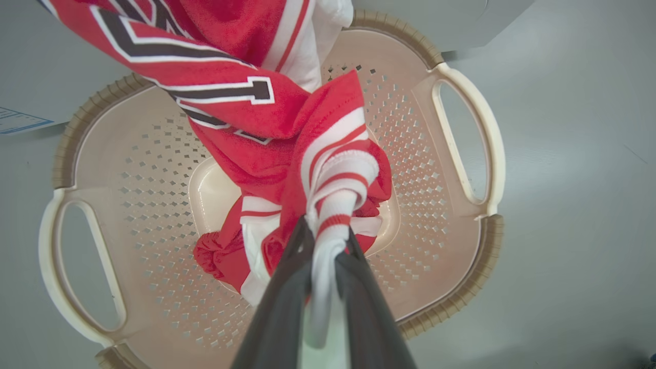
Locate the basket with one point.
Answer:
[492, 154]

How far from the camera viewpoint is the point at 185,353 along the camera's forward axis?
183 mm

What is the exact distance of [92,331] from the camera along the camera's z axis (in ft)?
0.495

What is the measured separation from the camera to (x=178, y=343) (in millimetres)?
191

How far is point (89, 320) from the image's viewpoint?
15.2cm

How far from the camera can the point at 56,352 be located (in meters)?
0.256

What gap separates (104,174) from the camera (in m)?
0.191
